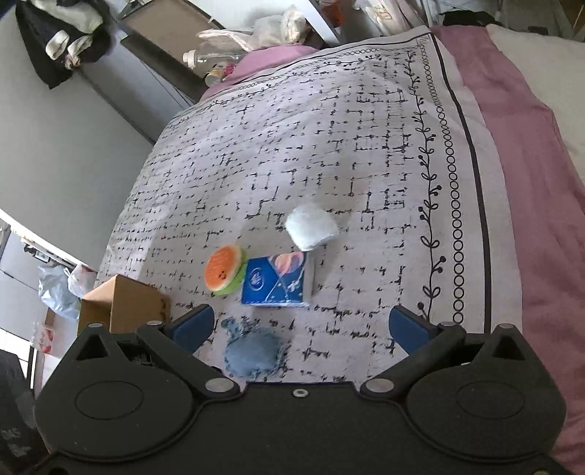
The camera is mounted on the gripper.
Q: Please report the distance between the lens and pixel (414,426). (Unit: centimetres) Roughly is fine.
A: 4
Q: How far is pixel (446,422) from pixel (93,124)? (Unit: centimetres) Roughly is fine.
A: 184
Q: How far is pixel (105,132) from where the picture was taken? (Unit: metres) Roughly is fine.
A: 1.25
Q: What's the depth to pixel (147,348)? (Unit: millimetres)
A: 72
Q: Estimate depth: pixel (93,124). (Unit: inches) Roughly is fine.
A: 46
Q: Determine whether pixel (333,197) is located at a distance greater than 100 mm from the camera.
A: yes
